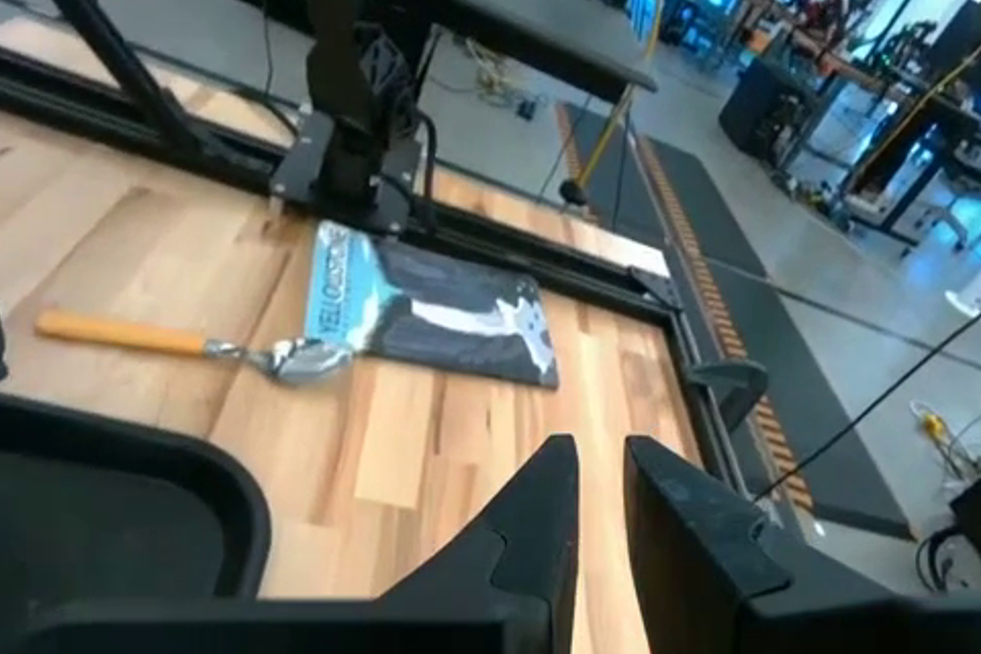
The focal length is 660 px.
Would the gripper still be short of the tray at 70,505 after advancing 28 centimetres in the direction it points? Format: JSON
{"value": false}

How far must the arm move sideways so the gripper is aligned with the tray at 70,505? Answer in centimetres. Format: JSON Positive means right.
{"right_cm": -26.0}

